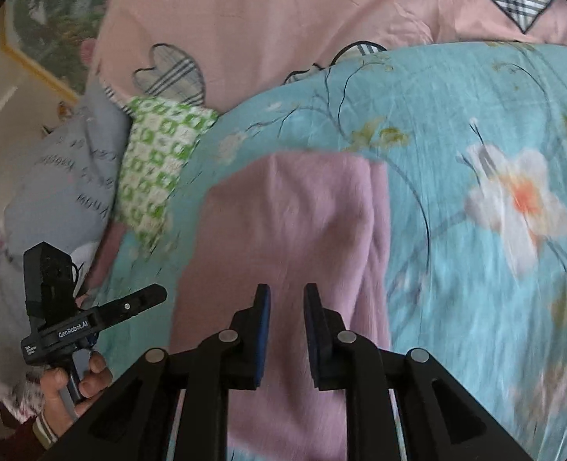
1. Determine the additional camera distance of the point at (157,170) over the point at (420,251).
28.5 centimetres
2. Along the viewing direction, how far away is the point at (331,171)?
17.4 centimetres
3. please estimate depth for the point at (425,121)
17.0 centimetres
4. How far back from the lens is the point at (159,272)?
40.8 centimetres
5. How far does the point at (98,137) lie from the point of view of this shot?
42.3 centimetres
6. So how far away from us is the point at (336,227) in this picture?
16.1 centimetres
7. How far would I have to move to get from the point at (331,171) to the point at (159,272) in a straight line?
37.7 centimetres
